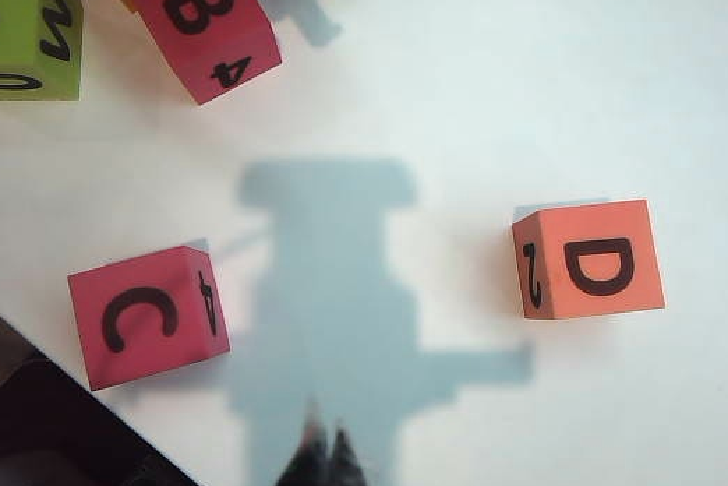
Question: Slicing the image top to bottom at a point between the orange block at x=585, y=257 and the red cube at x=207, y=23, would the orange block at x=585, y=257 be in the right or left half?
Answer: right

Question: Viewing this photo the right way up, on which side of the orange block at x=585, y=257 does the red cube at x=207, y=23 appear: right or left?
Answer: left

